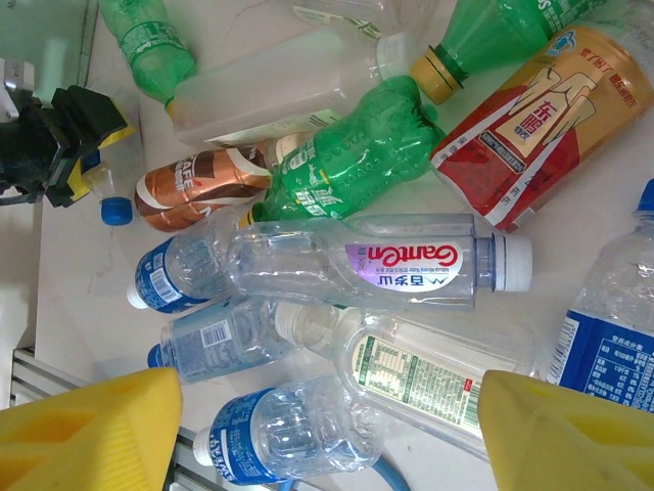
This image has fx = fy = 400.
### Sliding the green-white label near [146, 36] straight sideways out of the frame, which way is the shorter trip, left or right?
left

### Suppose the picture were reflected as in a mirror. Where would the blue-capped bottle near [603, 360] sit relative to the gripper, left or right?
left

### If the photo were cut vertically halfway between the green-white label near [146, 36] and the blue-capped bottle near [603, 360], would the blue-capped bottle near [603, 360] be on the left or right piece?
right

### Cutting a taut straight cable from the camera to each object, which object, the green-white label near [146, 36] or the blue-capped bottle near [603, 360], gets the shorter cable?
the blue-capped bottle

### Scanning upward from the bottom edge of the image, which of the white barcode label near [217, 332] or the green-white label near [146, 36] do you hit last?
the green-white label

